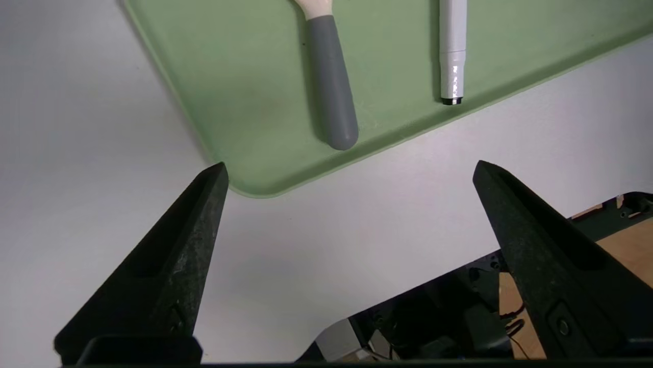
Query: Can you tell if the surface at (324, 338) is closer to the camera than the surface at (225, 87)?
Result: nope
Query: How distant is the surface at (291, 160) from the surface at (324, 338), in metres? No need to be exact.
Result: 0.28
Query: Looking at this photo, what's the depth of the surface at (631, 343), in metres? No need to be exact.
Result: 0.06
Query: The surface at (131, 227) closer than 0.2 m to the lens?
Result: nope
